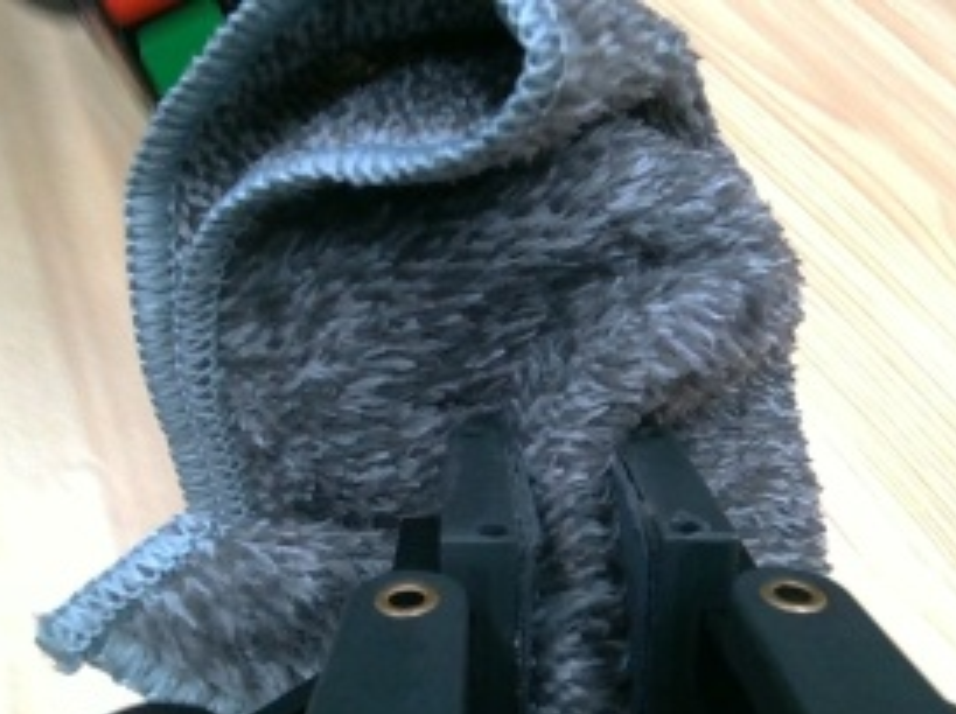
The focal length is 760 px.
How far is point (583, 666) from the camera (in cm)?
8.5
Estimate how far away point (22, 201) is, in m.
0.230
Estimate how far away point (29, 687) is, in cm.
15.9
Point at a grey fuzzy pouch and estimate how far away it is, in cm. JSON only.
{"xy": [453, 236], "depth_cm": 9.7}
